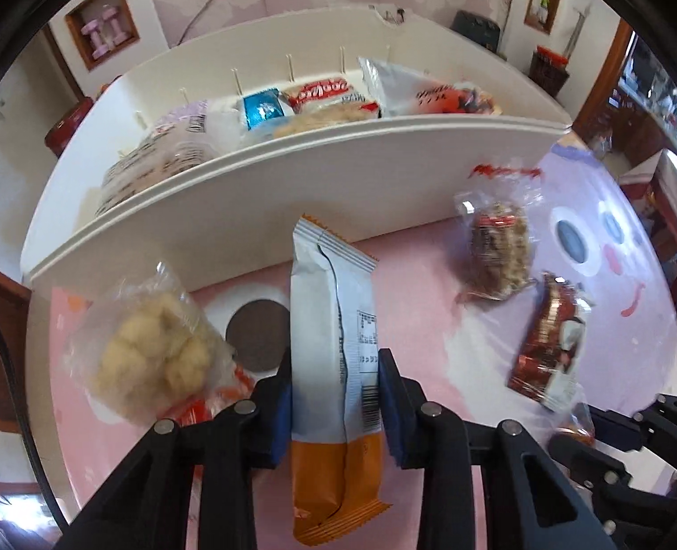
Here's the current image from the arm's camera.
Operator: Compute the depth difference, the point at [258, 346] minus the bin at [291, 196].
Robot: The gap is 39 mm.
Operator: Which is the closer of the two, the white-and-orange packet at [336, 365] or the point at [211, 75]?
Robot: I'd say the white-and-orange packet at [336, 365].
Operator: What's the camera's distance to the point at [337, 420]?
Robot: I'd say 84 mm.
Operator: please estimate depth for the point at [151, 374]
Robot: The point at [151, 374] sits about 102 mm away.
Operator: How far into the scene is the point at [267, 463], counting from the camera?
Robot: Somewhere near 62 mm.
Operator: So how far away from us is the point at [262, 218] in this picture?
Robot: Looks like 107 mm.
